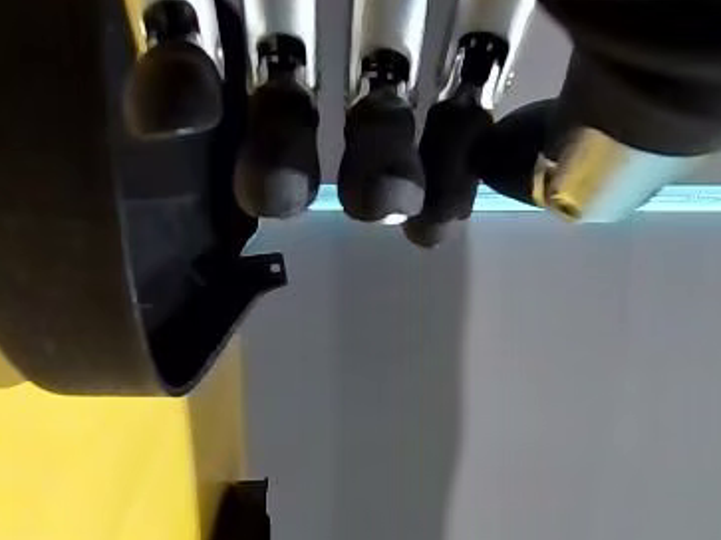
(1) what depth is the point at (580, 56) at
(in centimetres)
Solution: ~8.1 centimetres
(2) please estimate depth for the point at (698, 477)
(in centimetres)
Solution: ~93.1 centimetres
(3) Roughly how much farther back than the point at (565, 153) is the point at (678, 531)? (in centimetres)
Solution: ~85.4 centimetres
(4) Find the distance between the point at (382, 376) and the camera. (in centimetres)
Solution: ~88.1 centimetres
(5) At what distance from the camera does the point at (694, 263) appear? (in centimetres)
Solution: ~86.8 centimetres
